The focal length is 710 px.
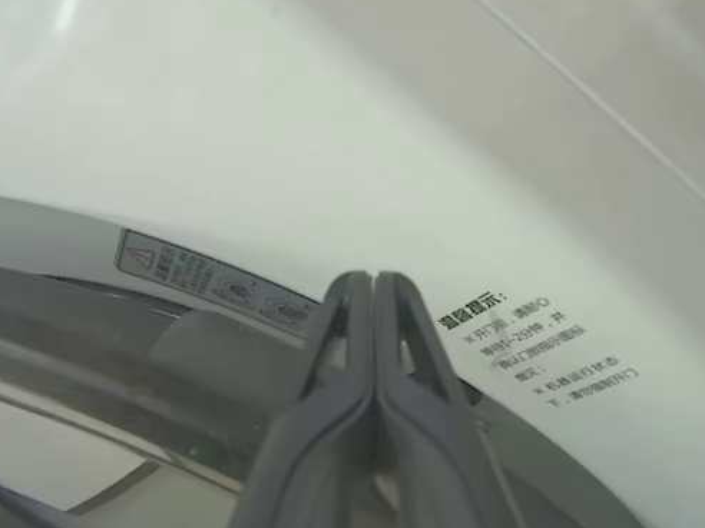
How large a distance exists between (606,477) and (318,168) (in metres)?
0.121

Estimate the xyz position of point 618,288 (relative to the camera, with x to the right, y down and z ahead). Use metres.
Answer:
(0.058, 0.005, 0.155)

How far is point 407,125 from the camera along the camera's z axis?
137mm

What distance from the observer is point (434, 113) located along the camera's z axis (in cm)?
13.8

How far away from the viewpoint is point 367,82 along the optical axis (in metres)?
0.133

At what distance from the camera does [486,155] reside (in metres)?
0.143

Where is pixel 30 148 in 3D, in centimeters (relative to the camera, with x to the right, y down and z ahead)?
(-7.6, -2.7, 16.5)

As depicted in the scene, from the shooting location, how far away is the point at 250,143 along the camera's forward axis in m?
0.149

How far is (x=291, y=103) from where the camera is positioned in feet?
0.453

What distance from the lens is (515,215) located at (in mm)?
147

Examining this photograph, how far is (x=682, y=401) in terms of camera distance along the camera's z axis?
0.560ft

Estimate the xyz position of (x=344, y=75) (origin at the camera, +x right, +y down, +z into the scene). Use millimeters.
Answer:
(-1, -36, 132)

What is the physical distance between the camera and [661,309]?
0.158 metres
